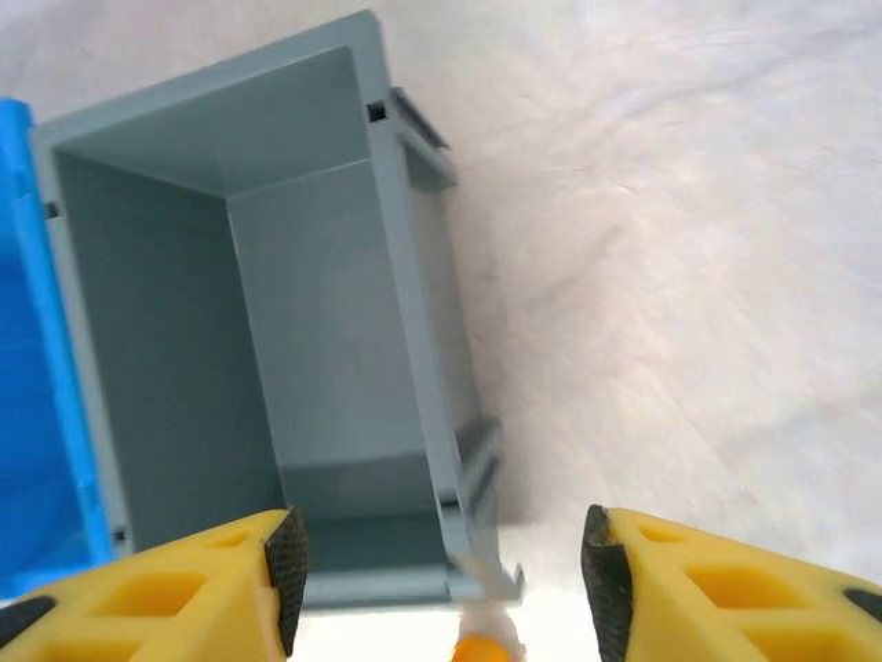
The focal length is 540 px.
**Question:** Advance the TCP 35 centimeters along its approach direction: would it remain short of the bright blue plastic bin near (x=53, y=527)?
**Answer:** No

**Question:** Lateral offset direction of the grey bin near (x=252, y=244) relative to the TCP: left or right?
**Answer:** The grey bin near (x=252, y=244) is positioned to the gripper's left.

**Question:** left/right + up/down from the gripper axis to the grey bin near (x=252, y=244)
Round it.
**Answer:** The in-plane displacement from the gripper axis to the grey bin near (x=252, y=244) amounts to 11 centimeters to the left and 2 centimeters down.

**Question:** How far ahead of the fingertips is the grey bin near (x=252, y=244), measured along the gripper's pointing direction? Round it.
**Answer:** In the gripper's forward direction, the gap from the tips to the grey bin near (x=252, y=244) measures 24 centimeters.

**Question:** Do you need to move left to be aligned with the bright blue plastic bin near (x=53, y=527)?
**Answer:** Yes

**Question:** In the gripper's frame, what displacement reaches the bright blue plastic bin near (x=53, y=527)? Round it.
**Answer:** In the gripper's frame, the offset from the fingertips to the bright blue plastic bin near (x=53, y=527) is 25 centimeters to the left, 19 centimeters down and 18 centimeters forward.

